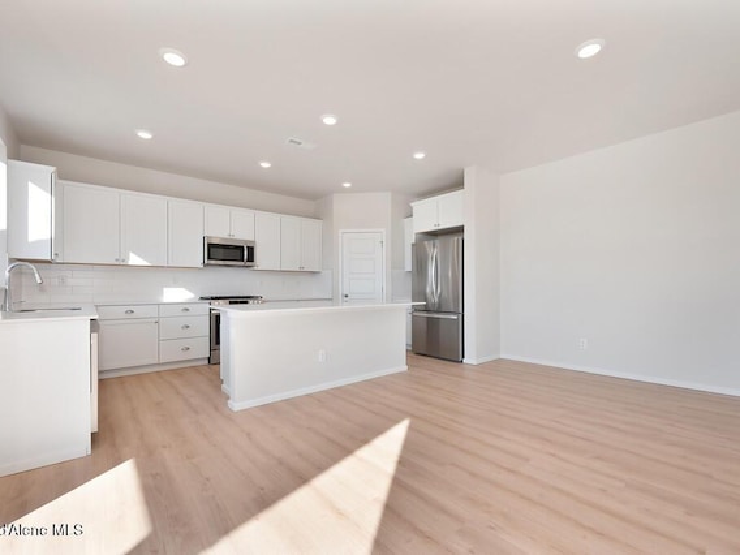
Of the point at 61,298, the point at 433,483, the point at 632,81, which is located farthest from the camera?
the point at 61,298

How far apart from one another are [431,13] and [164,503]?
293 cm

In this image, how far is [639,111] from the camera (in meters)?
3.21

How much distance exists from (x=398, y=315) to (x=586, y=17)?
3.13 metres

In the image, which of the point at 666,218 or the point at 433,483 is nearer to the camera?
the point at 433,483

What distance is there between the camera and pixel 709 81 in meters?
2.76

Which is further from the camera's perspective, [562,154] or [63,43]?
[562,154]

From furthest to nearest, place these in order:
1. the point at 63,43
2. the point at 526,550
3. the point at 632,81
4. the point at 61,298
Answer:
the point at 61,298, the point at 632,81, the point at 63,43, the point at 526,550

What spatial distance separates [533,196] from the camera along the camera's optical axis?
15.6 feet

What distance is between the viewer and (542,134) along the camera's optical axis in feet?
12.1

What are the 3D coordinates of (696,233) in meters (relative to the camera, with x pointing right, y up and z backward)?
(3.25, 0.43, -3.55)

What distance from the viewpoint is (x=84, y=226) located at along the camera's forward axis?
394cm

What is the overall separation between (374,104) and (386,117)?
10.8 inches

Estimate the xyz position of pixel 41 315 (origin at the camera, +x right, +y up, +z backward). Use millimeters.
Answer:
(-1994, -233, -2098)

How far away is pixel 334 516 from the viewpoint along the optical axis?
5.23 ft

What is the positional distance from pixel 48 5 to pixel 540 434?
158 inches

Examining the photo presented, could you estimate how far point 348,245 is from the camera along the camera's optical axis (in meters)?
5.92

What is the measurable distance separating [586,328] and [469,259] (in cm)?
160

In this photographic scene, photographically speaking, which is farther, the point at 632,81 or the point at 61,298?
the point at 61,298

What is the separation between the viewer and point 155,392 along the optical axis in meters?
3.44

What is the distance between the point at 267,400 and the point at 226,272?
2.73 m

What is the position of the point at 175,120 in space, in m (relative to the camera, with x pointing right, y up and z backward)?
(-1.83, 1.47, -3.27)

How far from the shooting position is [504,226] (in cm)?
507
